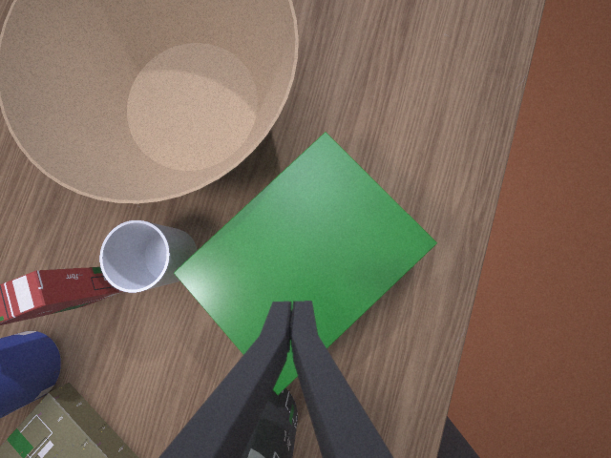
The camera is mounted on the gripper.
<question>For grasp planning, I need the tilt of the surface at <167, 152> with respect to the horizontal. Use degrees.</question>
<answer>0°</answer>
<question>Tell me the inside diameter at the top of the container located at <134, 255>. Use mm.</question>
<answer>54 mm</answer>
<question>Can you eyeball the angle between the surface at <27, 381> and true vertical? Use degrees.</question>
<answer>0°</answer>
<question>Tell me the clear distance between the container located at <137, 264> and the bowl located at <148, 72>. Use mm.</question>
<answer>21 mm</answer>
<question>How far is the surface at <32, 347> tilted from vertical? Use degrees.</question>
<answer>0°</answer>
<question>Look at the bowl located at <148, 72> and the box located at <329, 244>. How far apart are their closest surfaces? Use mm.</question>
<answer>28 mm</answer>
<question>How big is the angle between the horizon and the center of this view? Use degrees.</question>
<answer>84°</answer>
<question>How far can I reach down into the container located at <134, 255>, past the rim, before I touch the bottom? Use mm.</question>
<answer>52 mm</answer>
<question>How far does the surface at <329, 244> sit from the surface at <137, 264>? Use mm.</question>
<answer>186 mm</answer>
